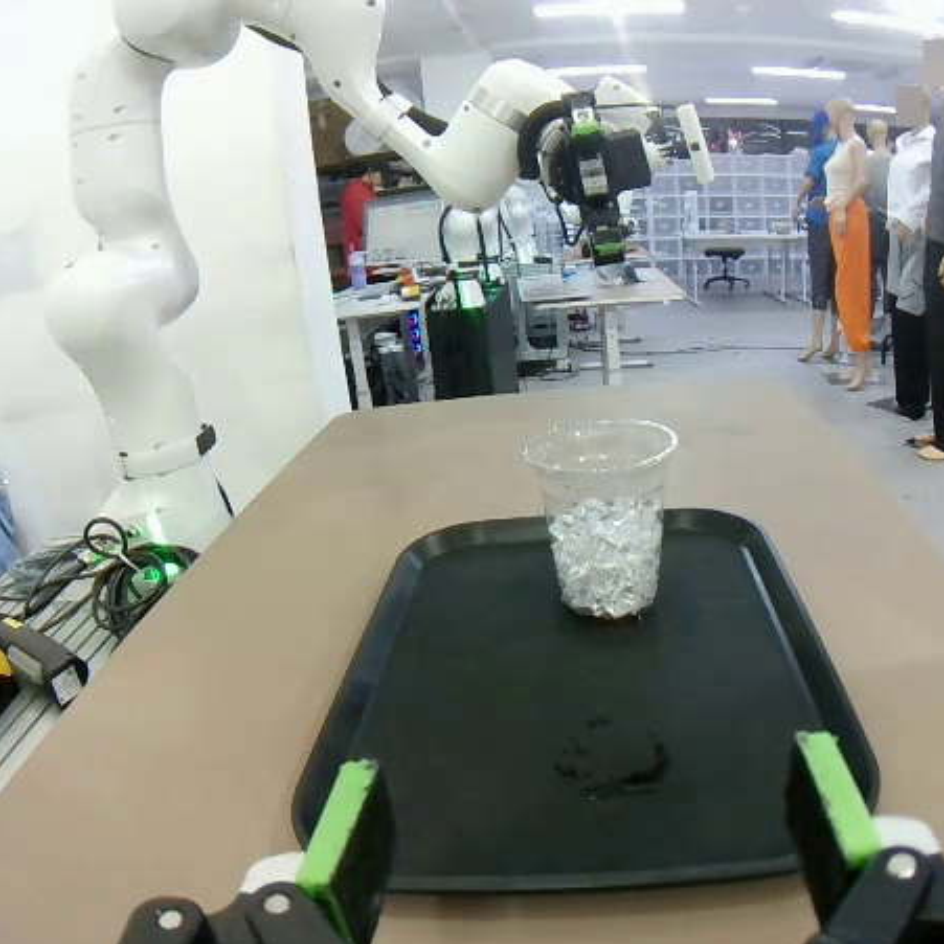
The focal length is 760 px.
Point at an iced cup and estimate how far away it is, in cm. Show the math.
Position in the image: (610, 511)
Endpoints: (600, 421), (600, 616)
Apparent size = 616 - 421 = 195 px
Actual size ~ 11.5 cm
Depth = focal length * actual size / apparent size = 760 * 11.5 / 195 = 44.8 cm
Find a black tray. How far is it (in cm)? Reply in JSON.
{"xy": [559, 752], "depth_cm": 34.5}
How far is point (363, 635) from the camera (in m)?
0.440
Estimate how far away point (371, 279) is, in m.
3.830
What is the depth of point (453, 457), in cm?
76.7
